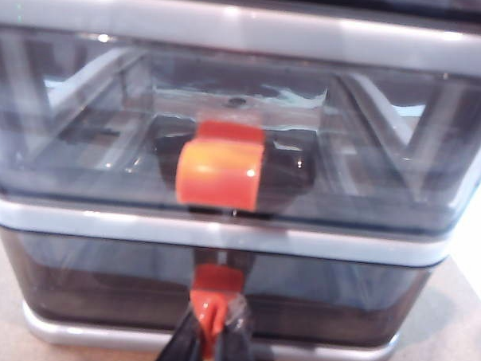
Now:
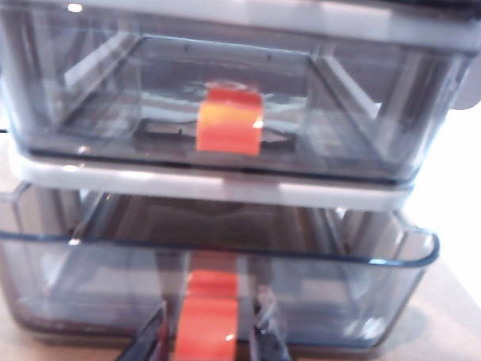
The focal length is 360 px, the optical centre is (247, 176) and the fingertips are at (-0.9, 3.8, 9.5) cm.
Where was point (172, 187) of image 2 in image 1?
[160, 232]
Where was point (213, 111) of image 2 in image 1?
[199, 155]
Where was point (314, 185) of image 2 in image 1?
[330, 234]
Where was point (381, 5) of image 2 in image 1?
[412, 20]
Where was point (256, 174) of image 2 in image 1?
[261, 220]
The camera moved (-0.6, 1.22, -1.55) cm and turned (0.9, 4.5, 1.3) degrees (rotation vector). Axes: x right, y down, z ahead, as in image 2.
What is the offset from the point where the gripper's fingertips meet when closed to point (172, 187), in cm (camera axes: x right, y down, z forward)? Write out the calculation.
In image 1: (160, 232)
Lens distortion: small
Corrected for the turn = (160, 232) rotated by (-0.9, -4.5, -1.3) degrees = (131, 241)
Parallax in y = 241 − 187 = 54 px
Pixels from centre = 241 − 176 = 65 px
Depth = (focal length × move down − pixels from centre × move ahead) / parallax = (360 × 1.22 − 65 × (-1.55)) / 54 = (439.2 − (-100.75)) / 54 = 539.95 / 54 = 10.0 cm
Right of the camera = (x − centre x) × depth / focal length = (172 − 247) × 10.0 / 360 = -2.1 cm
Down from the camera = (y − centre y) × depth / focal length = (187 − 176) × 10.0 / 360 = 0.3 cm
From the fingertips = (right, down, depth) − fingertips = (-2.1, 0.3, 10.0) − (-0.9, 3.8, 9.5) = (-1.2, -3.5, 0.5) cm
Is that point where the fingertips would close? no
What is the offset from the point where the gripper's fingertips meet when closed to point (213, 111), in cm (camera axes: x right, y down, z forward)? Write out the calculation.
In image 1: (199, 155)
Lens distortion: small
Corrected for the turn = (199, 155) rotated by (-0.9, -4.5, -1.3) degrees = (169, 162)
Parallax in y = 162 − 111 = 51 px
Pixels from centre = 162 − 176 = -14 px
Depth = (focal length × move down − pixels from centre × move ahead) / parallax = (360 × 1.22 − (-14) × (-1.55)) / 51 = (439.2 − 21.7) / 51 = 417.5 / 51 = 8.2 cm
Right of the camera = (x − centre x) × depth / focal length = (213 − 247) × 8.2 / 360 = -0.8 cm
Down from the camera = (y − centre y) × depth / focal length = (111 − 176) × 8.2 / 360 = -1.5 cm
From the fingertips = (right, down, depth) − fingertips = (-0.8, -1.5, 8.2) − (-0.9, 3.8, 9.5) = (0.1, -5.3, -1.3) cm
Is that point where the fingertips would close? no
